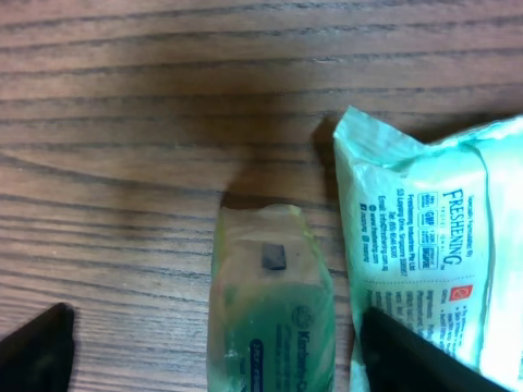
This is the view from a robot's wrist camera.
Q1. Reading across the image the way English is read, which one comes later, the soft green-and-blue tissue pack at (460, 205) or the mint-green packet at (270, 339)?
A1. the soft green-and-blue tissue pack

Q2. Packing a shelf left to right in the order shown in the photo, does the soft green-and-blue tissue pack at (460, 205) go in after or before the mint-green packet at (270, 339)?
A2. after

